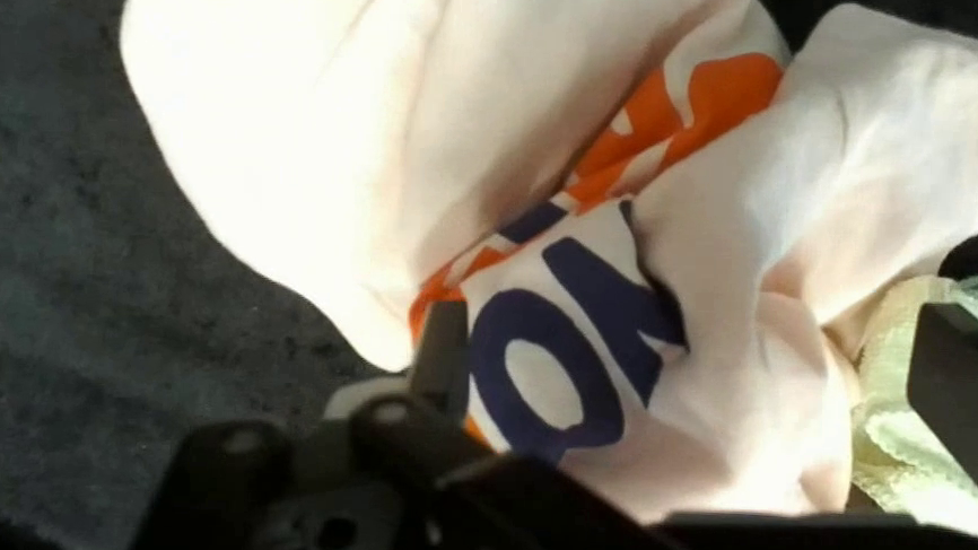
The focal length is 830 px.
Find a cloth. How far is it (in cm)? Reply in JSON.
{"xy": [500, 119], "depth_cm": 18.0}
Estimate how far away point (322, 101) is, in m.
0.189
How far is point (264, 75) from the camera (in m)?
0.191
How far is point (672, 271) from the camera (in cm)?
16.5
